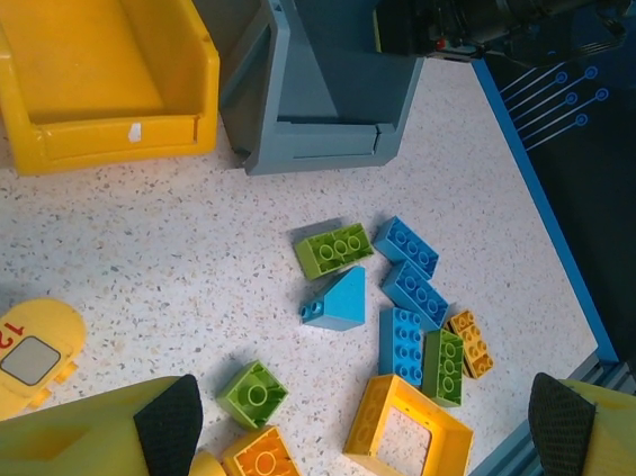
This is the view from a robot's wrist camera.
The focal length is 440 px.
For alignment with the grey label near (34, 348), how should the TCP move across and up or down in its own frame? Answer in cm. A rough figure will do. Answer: 16 cm to the left, 7 cm down
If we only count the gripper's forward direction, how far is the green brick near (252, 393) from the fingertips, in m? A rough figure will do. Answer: 0.14 m
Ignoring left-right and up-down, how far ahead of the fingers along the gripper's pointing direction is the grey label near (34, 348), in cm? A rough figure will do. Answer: 9 cm
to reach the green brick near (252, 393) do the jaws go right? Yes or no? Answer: no
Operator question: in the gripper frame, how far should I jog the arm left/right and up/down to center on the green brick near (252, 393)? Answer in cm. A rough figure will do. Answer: 8 cm to the left, 15 cm down
